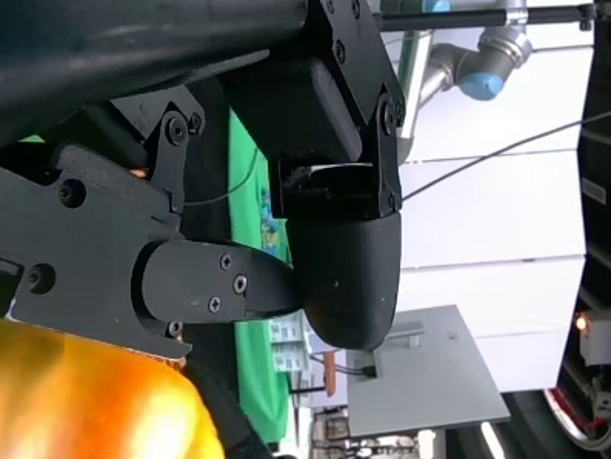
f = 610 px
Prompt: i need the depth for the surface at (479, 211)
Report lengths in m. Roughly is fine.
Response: 2.2 meters

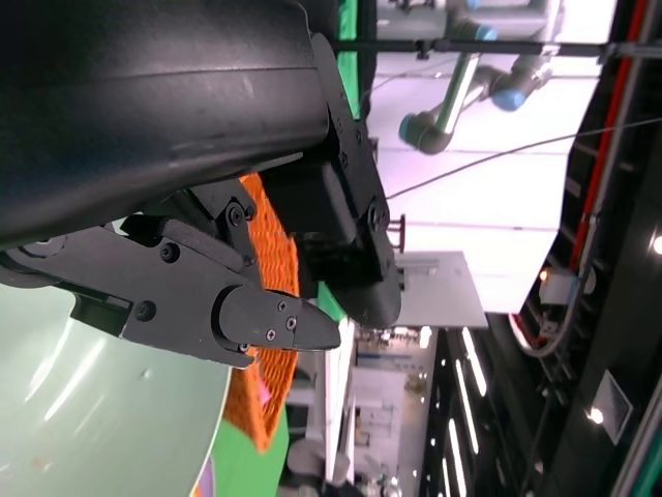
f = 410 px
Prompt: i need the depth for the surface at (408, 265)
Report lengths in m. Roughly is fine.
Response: 1.7 meters

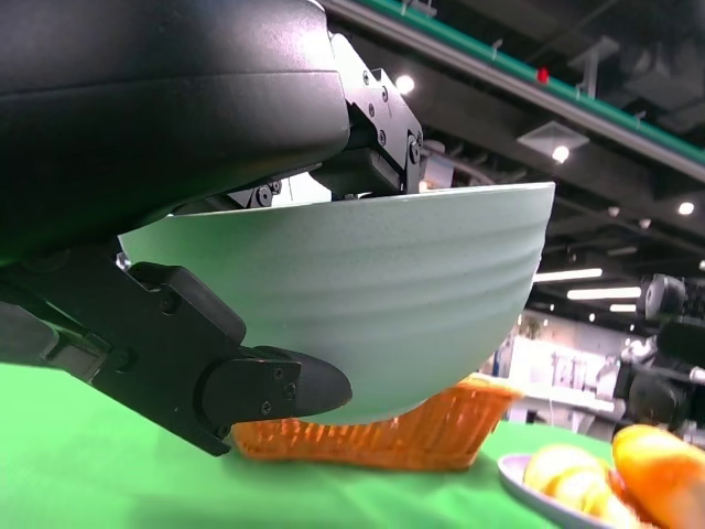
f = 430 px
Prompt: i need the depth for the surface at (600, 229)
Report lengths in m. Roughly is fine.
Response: 5.8 meters

